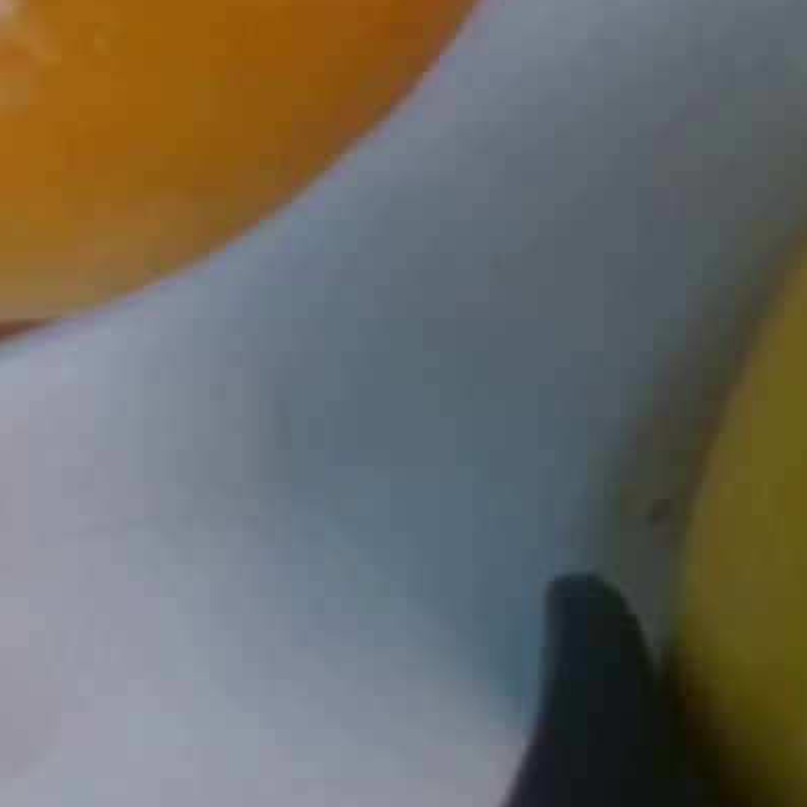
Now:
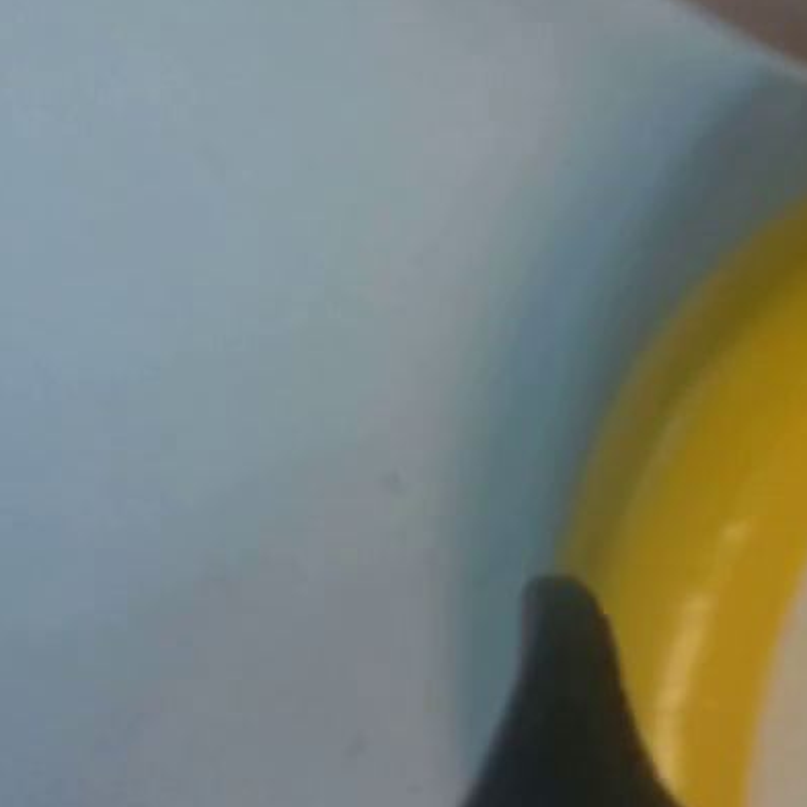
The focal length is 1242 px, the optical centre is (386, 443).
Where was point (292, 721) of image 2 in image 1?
out of view
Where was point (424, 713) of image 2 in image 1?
out of view
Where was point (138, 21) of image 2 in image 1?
out of view
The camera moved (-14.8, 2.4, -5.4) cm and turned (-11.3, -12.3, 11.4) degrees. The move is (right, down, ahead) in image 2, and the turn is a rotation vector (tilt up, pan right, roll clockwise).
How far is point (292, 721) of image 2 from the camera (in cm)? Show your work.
Match in image 1: out of view, so can't triangulate
Depth by eye ≈ 27.0 cm
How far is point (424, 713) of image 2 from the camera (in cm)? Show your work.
Match in image 1: out of view, so can't triangulate
Depth by eye ≈ 25.6 cm
